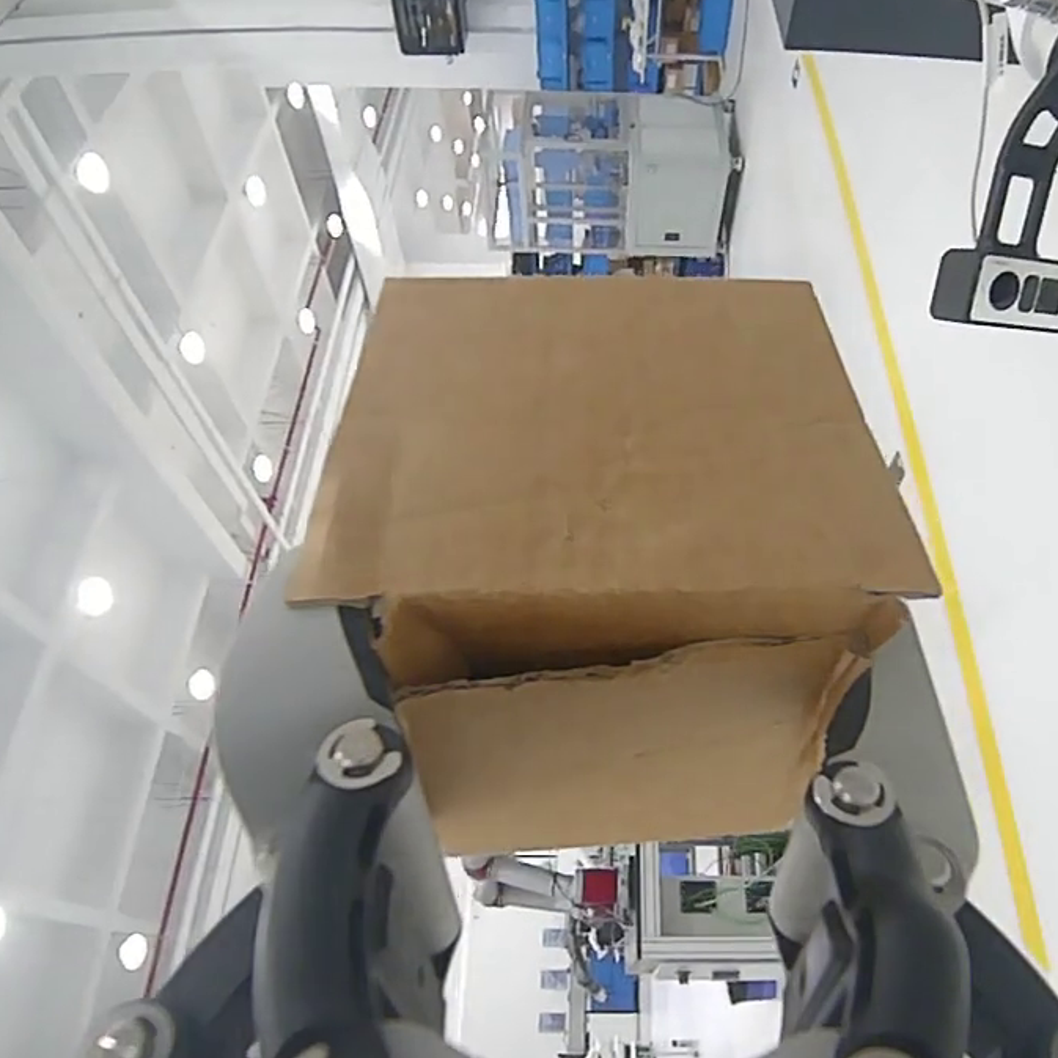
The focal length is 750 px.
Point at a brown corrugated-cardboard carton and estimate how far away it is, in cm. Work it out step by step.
Location: (629, 541)
Opposite edges: (295, 568), (927, 559)
Apparent size = sqrt((927 - 295)^2 + (568 - 559)^2) = 632 px
Physical size: about 8.4 cm
Distance = focal length * physical size / apparent size = 750 * 8.4 / 632 = 10.0 cm
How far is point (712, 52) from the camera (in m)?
6.059
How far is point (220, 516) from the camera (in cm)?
807.0
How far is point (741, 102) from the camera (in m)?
5.834
